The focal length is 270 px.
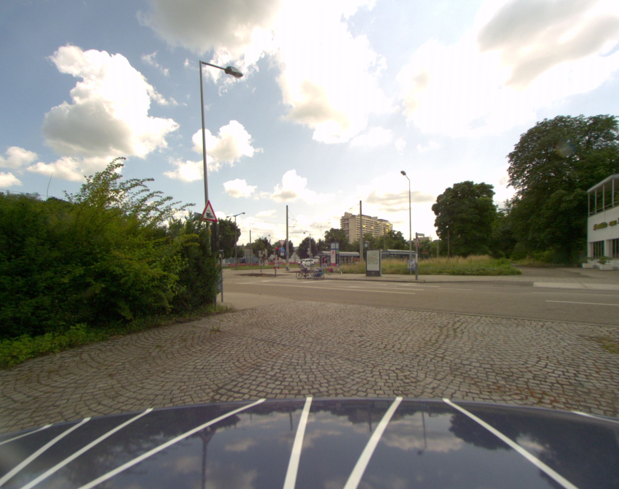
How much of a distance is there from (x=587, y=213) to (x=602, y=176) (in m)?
3.90

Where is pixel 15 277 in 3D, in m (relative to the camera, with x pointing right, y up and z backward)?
(-5.09, -0.59, -4.57)

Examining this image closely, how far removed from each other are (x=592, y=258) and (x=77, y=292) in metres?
36.7

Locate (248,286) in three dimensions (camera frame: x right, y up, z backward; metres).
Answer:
(-3.93, -2.73, -16.72)

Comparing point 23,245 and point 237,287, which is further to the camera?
point 237,287

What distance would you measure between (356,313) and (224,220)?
2254 inches

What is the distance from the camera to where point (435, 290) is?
14.3 m

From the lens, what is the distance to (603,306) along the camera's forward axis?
8.62m

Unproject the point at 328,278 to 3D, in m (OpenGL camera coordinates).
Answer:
(1.83, -3.27, -25.21)

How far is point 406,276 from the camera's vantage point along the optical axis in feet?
77.2

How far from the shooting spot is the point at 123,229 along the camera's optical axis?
6.47 meters

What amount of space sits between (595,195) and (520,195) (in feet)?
34.4

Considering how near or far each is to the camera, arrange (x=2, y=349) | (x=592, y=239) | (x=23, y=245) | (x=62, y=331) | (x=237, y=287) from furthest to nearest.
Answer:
(x=592, y=239), (x=237, y=287), (x=62, y=331), (x=23, y=245), (x=2, y=349)

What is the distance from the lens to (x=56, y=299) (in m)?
5.00

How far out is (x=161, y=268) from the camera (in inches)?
245

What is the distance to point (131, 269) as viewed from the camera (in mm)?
5665

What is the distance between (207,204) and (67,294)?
4691 mm

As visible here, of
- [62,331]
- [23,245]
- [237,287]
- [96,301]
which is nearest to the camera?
[23,245]

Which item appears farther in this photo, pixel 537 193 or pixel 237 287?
pixel 537 193

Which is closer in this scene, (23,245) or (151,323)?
(23,245)

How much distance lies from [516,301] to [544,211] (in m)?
26.2

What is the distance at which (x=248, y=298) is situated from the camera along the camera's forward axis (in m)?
11.0

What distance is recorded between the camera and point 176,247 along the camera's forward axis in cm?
678
